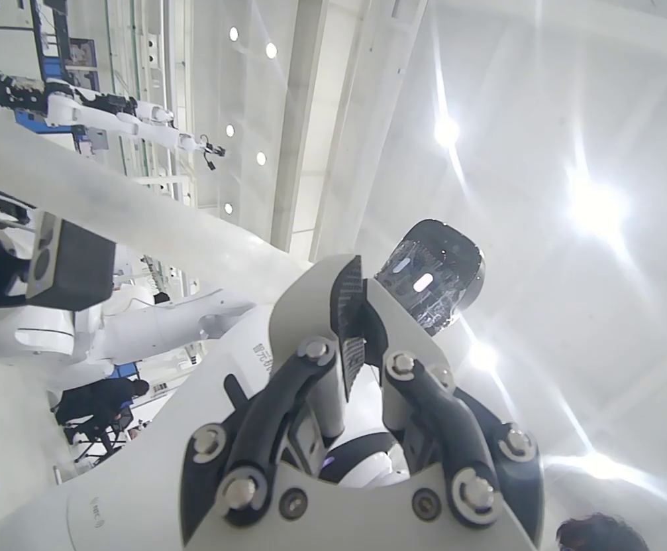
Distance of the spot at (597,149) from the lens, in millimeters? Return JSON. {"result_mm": 3073}
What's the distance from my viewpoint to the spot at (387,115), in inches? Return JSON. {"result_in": 232.6}
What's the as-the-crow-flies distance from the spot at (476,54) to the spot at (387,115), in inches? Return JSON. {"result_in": 76.1}
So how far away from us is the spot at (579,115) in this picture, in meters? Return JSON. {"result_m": 3.192}
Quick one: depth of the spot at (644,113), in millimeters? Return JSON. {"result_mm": 2656}
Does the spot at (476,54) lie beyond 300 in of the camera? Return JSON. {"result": false}
